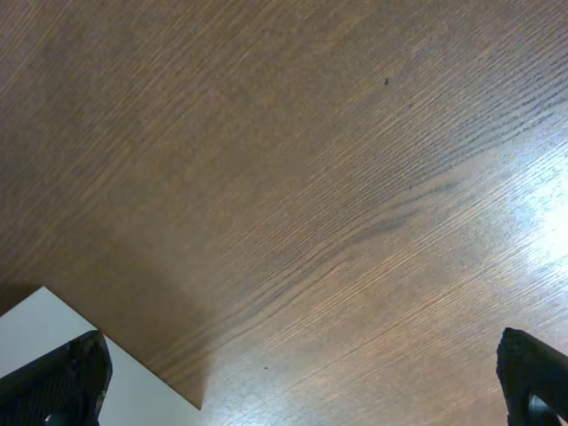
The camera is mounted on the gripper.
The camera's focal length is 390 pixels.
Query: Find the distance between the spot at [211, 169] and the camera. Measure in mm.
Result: 299 mm
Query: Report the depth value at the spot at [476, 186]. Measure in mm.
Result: 280 mm
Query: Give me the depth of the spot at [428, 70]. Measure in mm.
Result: 258 mm
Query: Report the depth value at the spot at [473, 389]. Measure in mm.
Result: 338 mm
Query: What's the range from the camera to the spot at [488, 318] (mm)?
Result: 314 mm
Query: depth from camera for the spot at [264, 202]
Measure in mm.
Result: 302 mm
